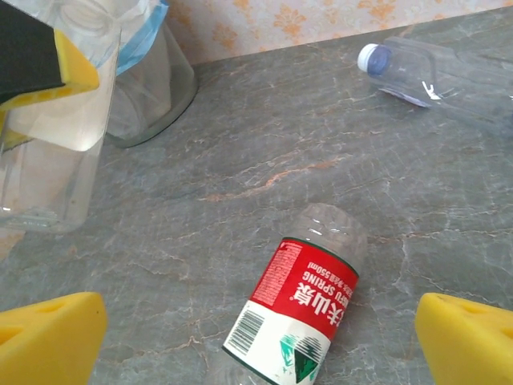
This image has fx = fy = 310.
- What's the approach-axis offset to the white label at (284,349) from the fingertips?
- roughly 6.2 cm
- Say whether the arm needs to shift left or right to align with the white label at (284,349).
- right
